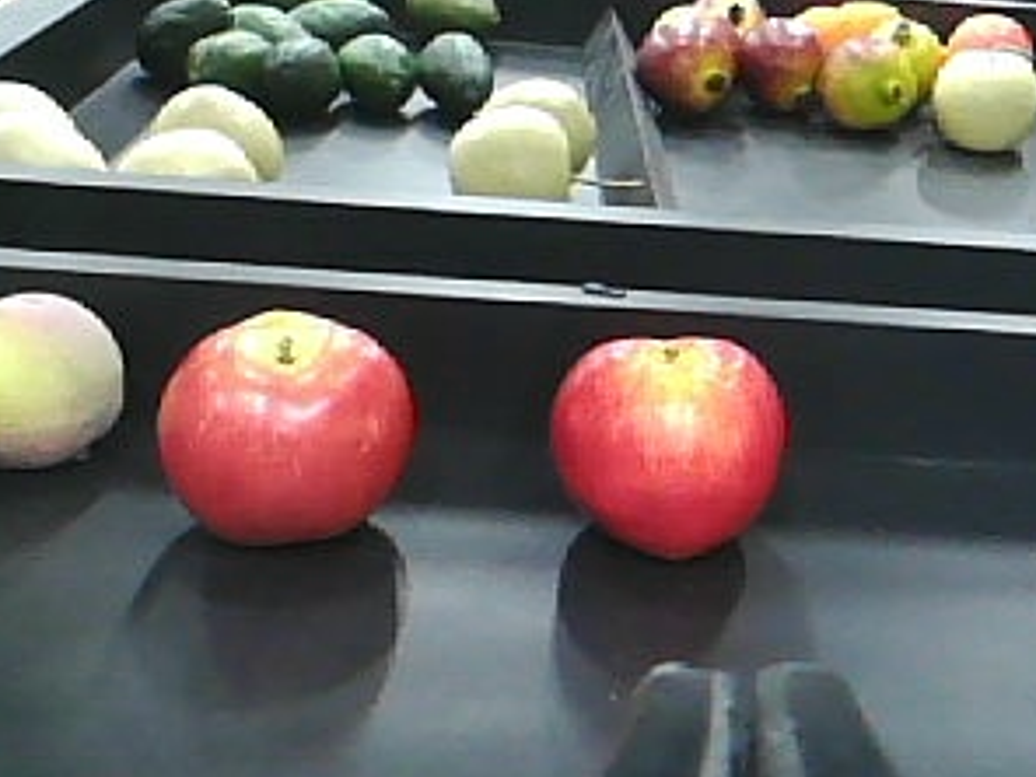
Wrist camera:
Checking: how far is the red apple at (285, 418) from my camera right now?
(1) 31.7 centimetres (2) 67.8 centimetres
2
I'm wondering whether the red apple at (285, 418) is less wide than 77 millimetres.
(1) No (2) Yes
1
